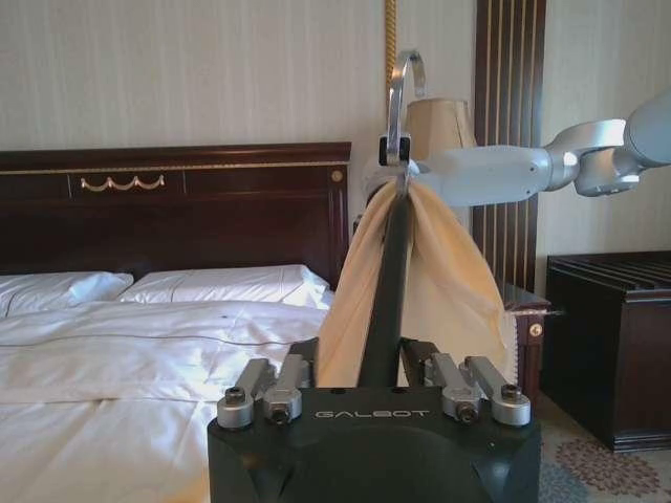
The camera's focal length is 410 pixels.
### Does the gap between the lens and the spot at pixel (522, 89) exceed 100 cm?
Yep

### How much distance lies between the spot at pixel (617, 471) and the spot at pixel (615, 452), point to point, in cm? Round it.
11 cm

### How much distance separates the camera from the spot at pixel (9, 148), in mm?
1751 mm

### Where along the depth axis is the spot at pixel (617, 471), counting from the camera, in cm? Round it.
142 cm

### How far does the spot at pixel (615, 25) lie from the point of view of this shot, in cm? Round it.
183 cm

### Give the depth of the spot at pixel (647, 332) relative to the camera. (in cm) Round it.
147 cm

